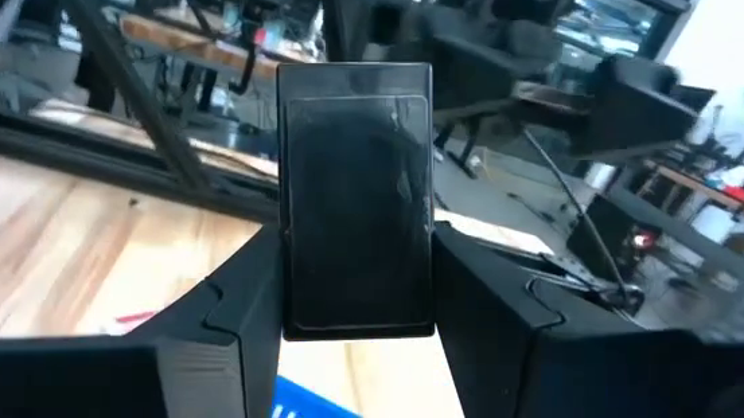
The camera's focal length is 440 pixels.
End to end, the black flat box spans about 6 cm.
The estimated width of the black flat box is 3 cm.
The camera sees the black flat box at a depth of 9 cm.
